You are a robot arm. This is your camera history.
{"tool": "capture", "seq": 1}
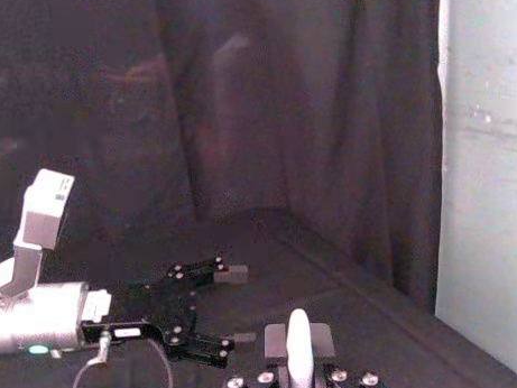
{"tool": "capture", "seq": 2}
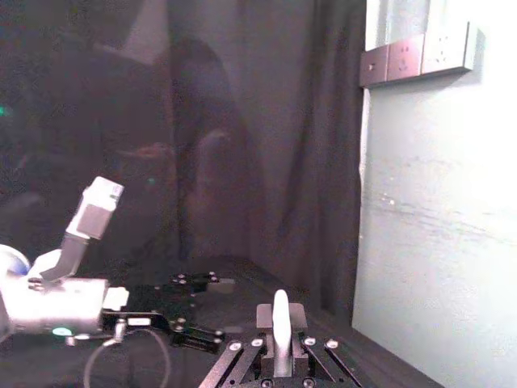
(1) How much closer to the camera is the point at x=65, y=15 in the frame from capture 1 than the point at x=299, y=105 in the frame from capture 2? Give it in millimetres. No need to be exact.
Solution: 139 mm
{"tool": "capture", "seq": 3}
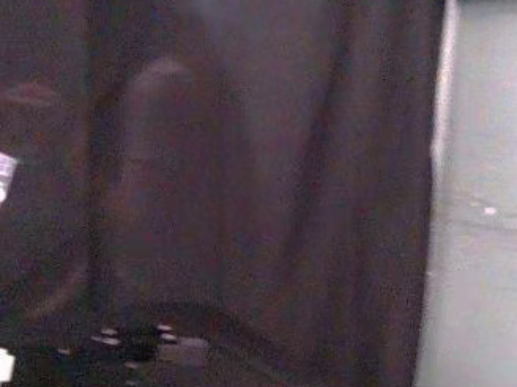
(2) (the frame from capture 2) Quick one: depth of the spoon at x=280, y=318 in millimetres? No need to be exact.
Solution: 164 mm
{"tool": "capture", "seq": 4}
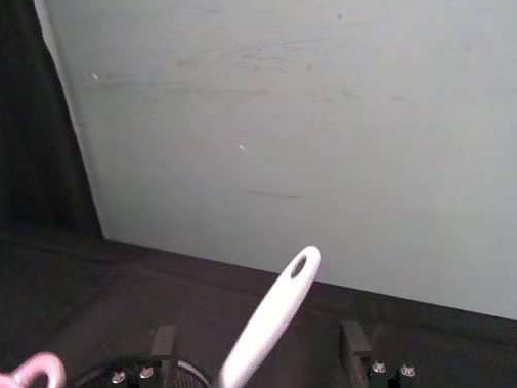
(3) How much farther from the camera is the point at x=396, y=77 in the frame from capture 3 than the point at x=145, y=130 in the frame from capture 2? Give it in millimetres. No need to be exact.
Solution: 146 mm
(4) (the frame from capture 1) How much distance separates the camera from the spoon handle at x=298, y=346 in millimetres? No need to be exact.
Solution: 142 mm
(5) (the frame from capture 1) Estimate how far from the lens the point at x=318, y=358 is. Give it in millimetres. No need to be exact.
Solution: 145 mm
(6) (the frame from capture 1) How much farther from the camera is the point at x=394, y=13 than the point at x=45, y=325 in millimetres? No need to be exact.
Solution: 377 mm
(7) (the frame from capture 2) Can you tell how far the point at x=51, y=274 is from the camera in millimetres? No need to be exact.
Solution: 304 mm
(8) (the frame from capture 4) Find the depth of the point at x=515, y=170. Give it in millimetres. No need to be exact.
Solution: 596 mm
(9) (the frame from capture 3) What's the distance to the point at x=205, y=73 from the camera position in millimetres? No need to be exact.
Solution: 822 mm
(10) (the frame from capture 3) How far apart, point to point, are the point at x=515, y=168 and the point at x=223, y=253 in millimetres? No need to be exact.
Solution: 414 mm
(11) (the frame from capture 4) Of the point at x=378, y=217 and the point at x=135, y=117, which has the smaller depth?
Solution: The point at x=378, y=217
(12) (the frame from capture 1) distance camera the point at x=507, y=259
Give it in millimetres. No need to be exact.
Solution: 782 mm
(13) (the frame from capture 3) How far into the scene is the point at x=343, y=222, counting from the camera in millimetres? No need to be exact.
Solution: 909 mm
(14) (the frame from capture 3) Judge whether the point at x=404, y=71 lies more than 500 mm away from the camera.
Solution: Yes
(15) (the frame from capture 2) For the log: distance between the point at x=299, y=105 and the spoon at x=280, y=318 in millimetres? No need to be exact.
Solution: 721 mm
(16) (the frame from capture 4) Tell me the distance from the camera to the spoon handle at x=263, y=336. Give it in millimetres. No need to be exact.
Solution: 163 mm
